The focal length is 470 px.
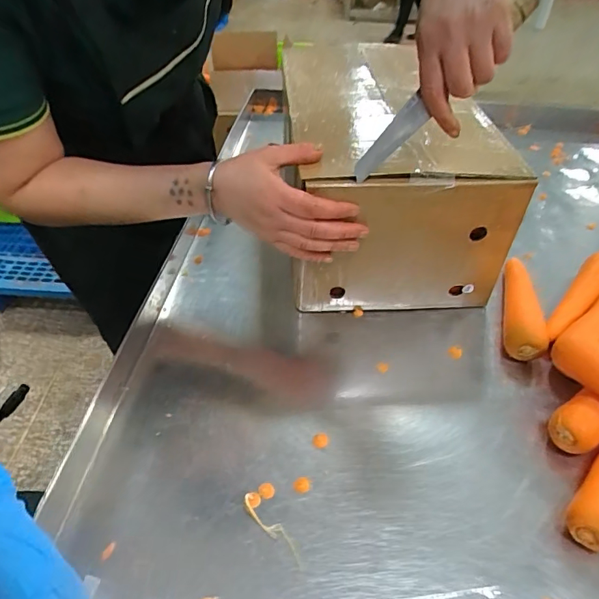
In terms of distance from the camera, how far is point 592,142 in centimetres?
92.0

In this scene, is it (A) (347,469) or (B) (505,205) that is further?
(B) (505,205)

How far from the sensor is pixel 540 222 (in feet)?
2.321

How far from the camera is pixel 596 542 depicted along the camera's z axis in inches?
14.11

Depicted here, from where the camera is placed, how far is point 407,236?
19.41 inches

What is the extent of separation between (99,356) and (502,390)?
57.58 inches

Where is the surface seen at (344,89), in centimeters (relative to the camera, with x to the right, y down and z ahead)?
(5.7, -26.5, 59.6)

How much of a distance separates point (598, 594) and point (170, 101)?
62.9 cm

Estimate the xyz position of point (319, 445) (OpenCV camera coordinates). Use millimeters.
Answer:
(18, 134, 434)

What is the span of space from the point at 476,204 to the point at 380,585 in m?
0.344

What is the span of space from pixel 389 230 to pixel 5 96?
38.4 centimetres

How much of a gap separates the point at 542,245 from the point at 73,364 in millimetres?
1470

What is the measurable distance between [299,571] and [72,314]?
5.587ft

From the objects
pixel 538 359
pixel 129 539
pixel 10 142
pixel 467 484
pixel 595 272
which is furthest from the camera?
pixel 595 272

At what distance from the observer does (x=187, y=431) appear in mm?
440

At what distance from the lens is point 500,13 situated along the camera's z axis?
37.0cm

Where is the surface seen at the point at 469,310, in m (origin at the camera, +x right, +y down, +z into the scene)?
(0.207, 0.013, 0.574)

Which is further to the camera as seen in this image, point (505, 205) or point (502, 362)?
point (502, 362)

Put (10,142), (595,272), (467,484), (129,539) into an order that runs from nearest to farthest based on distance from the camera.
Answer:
1. (129,539)
2. (467,484)
3. (10,142)
4. (595,272)

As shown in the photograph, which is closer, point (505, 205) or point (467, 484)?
point (467, 484)

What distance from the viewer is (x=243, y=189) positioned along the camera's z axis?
45.3cm

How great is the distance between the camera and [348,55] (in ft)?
2.410

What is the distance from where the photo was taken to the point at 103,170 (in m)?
0.509
